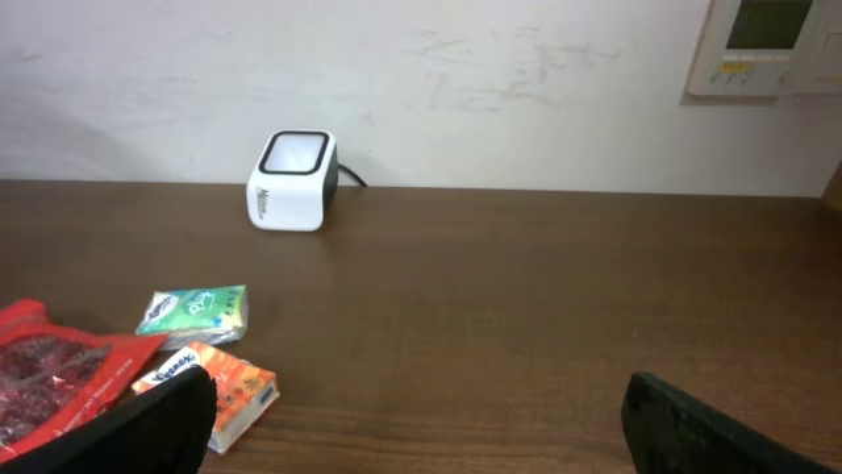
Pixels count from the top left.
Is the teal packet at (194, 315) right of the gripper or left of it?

Left.

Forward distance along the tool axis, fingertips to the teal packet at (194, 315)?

20.3 cm.

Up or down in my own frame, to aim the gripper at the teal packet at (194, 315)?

Down.

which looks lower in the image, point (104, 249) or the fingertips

The fingertips.

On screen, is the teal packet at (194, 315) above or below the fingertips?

Above.

